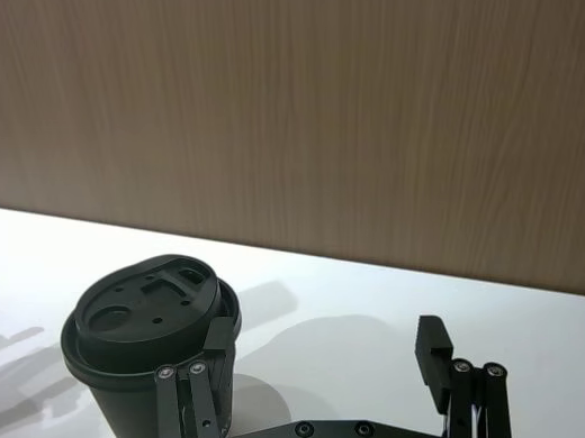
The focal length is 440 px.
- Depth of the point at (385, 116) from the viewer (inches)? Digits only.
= 14.8
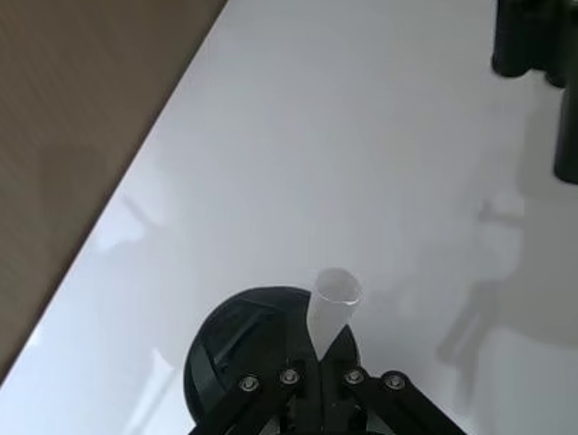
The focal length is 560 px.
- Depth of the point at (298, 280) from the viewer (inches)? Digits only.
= 16.8
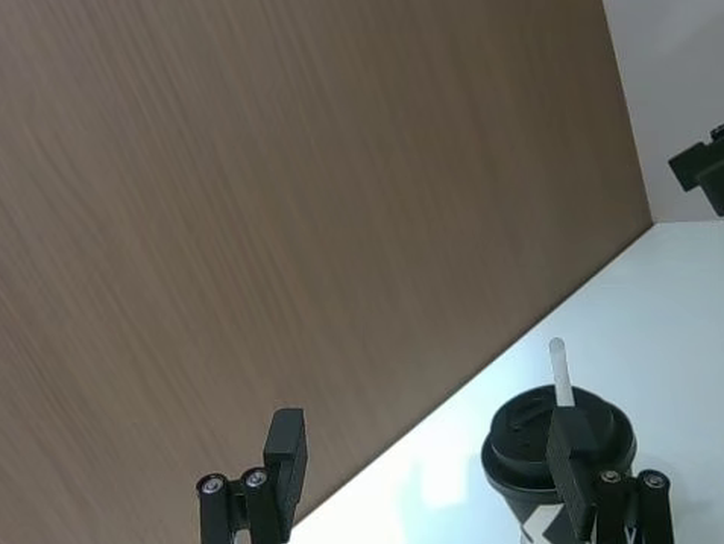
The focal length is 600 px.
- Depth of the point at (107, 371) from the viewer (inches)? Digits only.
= 16.5
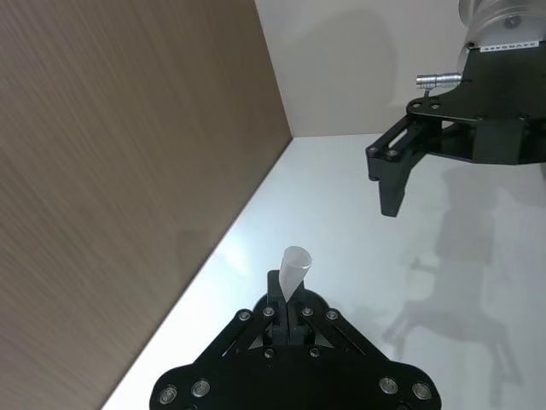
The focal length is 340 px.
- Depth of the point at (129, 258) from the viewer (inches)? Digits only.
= 17.2
